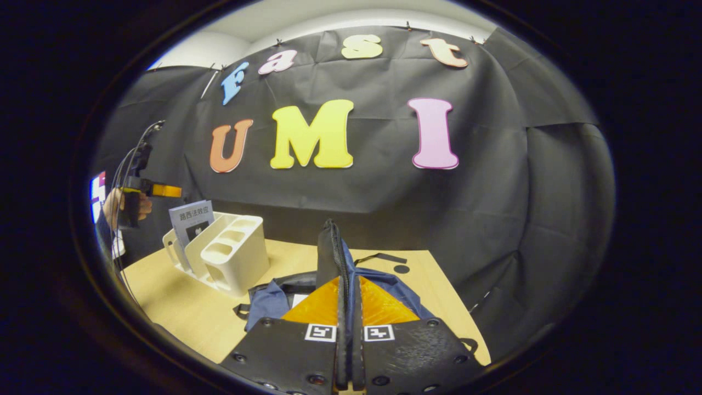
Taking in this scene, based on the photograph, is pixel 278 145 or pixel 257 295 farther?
pixel 278 145

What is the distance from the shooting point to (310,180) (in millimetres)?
670

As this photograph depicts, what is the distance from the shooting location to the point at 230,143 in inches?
28.33

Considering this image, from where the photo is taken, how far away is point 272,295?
38.6cm

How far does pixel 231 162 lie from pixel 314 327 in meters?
0.947

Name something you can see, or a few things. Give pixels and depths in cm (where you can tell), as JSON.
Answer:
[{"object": "blue schoolbag", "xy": [328, 247]}, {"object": "shelf", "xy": [230, 255], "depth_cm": 35.5}]

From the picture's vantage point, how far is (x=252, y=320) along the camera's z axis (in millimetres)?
283

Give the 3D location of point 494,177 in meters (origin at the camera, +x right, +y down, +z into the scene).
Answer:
(0.544, -0.153, 0.488)

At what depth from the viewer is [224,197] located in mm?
784

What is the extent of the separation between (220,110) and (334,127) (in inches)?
31.34

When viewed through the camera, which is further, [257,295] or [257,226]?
[257,226]

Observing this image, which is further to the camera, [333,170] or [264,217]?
[264,217]

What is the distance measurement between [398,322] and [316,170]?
65.1 centimetres

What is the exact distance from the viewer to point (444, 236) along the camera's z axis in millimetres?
638

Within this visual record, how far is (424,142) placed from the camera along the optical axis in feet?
1.676

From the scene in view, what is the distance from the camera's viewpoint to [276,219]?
0.746 meters

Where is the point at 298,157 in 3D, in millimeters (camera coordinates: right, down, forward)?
(-193, -254, 666)

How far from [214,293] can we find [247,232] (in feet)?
0.843
